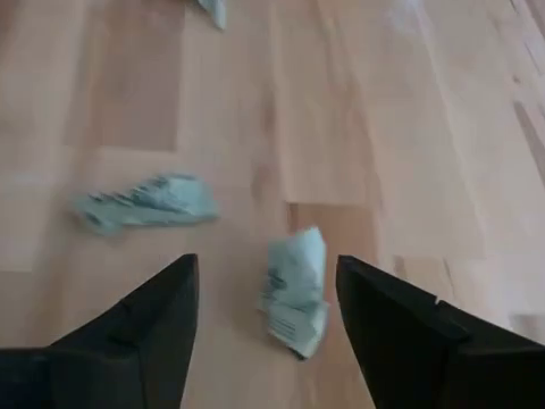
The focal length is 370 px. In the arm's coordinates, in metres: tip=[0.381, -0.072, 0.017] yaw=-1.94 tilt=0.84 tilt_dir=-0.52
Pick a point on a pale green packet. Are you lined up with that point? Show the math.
Pale green packet: at (293, 302)
Where the gripper would land if it went straight down: (254, 290)
Error right in the image ≈ 0.013 m
Error up in the image ≈ -0.005 m
Image right, in the arm's axes = (cos(yaw), sin(yaw)) = (cos(-1.94), sin(-1.94)) = (-0.361, -0.933)
Image up, in the arm's axes = (-sin(yaw), cos(yaw)) = (0.933, -0.361)
Move = error right × image right + error up × image up = 0.013 × (-0.361, -0.933) + (-0.005) × (0.933, -0.361) = (-0.009, -0.010) m
Goal = tip + move = (0.381, -0.072) + (-0.009, -0.010) = (0.372, -0.082) m
Distance to move = √((-0.009)² + (-0.010)²) = 0.013 m
Lined up (within 0.02 m)? 0.013 < 0.02, so yes
